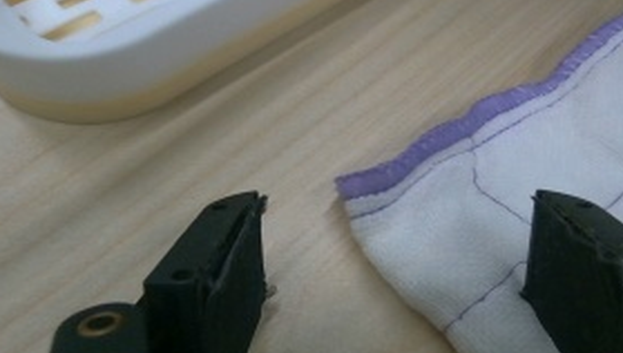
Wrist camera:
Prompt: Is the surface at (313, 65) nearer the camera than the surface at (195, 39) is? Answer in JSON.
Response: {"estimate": false}

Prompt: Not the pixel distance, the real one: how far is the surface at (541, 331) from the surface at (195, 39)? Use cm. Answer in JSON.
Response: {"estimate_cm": 10.8}

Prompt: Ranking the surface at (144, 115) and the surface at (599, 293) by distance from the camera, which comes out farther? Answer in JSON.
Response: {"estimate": "surface at (144, 115)"}

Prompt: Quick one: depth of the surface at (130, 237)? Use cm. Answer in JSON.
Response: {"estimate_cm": 12.0}

